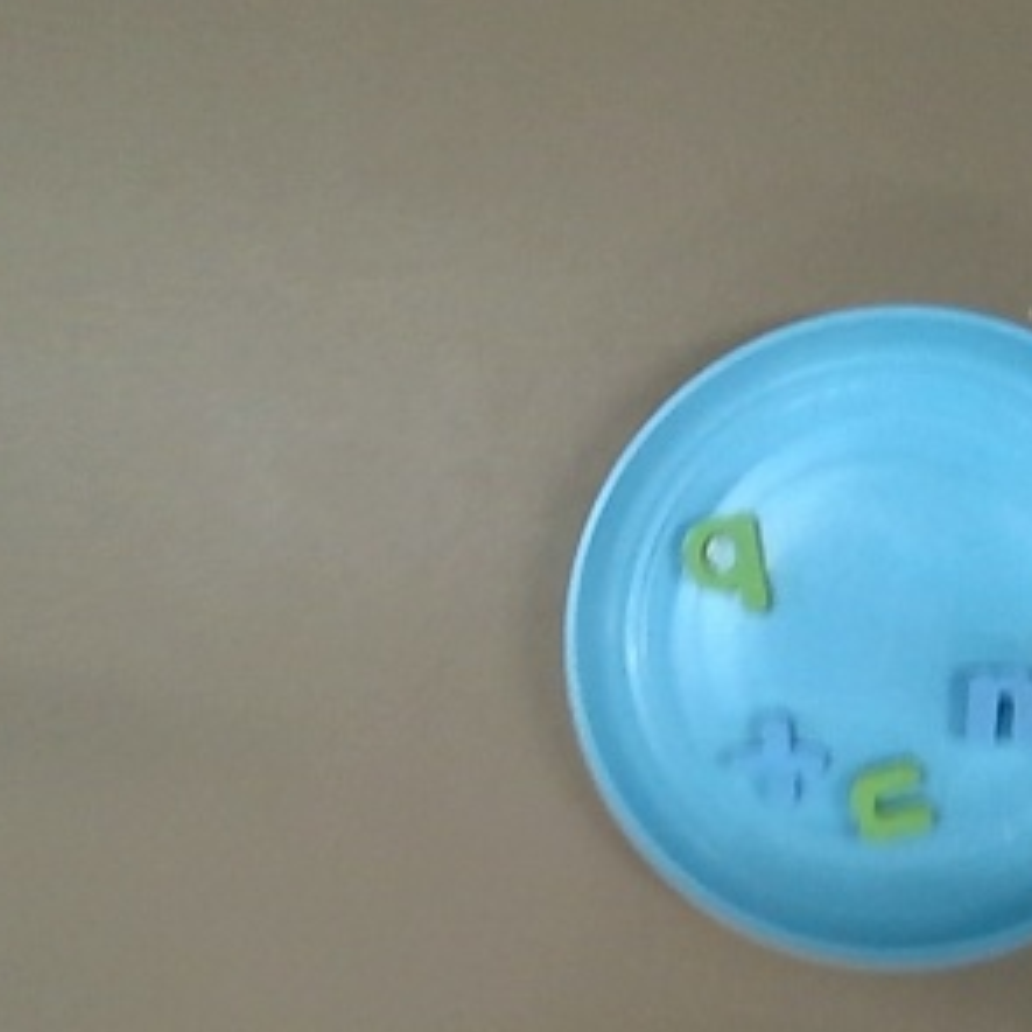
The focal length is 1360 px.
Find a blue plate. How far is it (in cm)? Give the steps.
Location: (907, 624)
Opposite edges: (900, 309), (900, 967)
Apparent size = 967 - 309 = 658 px
Actual size: about 20.0 cm
Distance = focal length * actual size / apparent size = 1360 * 20.0 / 658 = 41.3 cm
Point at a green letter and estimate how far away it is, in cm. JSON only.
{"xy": [729, 543], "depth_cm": 43.3}
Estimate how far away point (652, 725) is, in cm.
43.5
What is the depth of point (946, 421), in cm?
41.9
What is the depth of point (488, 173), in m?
0.436
